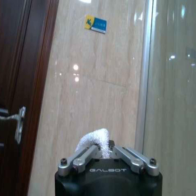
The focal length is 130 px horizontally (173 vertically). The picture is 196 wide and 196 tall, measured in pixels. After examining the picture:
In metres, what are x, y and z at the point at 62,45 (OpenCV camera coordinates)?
(-0.178, -0.199, 0.679)

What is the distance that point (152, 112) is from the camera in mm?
631

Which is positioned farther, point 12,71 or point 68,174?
point 12,71

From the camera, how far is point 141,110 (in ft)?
2.148

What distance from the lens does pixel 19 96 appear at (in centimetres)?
70.5

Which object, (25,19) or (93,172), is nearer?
(93,172)

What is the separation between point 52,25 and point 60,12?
7.7 centimetres

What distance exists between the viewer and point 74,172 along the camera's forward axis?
4.69 inches

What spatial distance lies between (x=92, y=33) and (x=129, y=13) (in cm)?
23.8

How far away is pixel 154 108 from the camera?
2.063 feet

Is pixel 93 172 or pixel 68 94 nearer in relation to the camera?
pixel 93 172

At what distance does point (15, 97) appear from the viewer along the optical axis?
2.298ft

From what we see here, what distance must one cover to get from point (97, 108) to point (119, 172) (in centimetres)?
51.3

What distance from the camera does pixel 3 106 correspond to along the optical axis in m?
0.683

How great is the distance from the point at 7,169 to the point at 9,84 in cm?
32.6

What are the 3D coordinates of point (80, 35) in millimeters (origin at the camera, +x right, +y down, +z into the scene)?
(-89, -242, 691)

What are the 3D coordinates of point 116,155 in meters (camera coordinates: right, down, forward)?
(0.023, 0.052, 0.159)

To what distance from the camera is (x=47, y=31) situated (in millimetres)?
672

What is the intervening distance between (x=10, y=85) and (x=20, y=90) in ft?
0.188

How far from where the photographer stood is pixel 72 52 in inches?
26.22

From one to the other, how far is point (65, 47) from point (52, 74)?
123 mm
